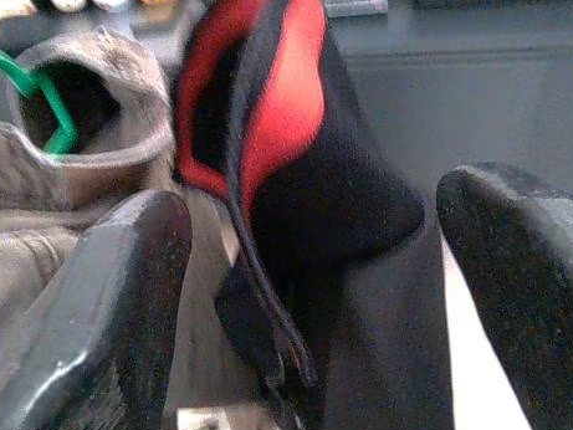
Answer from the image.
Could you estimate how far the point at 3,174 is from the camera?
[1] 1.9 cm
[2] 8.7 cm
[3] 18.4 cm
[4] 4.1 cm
3
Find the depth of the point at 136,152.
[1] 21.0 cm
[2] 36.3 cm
1
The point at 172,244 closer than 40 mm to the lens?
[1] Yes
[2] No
2
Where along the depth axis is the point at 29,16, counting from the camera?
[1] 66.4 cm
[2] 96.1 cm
2
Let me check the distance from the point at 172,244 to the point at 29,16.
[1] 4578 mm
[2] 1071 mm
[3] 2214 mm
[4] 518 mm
2
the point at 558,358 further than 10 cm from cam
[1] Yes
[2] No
2
